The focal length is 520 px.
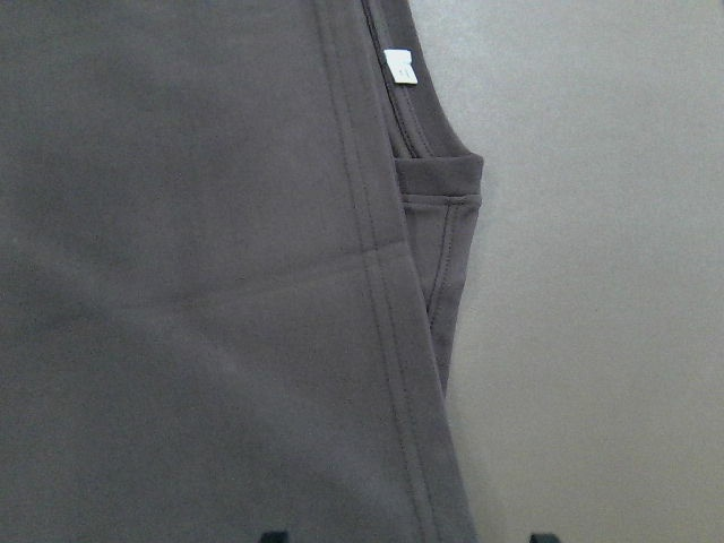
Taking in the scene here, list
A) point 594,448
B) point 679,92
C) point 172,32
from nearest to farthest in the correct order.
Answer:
1. point 594,448
2. point 172,32
3. point 679,92

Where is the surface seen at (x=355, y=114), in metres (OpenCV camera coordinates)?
(-0.004, -0.073, 0.245)

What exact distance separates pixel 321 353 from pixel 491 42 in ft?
0.587

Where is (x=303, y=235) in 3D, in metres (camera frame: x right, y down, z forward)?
(-0.026, -0.015, 0.227)

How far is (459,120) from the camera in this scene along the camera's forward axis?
253 millimetres

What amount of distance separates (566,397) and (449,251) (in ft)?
0.263

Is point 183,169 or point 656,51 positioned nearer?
point 183,169

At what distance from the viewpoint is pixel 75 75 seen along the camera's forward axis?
0.231 m

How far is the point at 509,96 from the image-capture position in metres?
0.260

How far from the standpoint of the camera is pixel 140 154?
0.743 feet

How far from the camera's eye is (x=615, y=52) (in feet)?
0.903

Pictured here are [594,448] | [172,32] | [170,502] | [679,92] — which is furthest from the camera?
[679,92]

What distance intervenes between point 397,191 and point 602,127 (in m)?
0.114

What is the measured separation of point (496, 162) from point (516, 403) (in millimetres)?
111

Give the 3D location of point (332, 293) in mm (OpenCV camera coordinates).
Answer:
(-13, 10, 223)

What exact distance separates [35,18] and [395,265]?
0.646 feet

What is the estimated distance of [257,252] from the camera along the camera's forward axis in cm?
22.3

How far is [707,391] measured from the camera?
0.234m

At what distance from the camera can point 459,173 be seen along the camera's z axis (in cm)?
24.3

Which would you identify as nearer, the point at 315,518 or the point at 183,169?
the point at 315,518

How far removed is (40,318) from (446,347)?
164 mm

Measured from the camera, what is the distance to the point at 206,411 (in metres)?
0.205

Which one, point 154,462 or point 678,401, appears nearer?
point 154,462
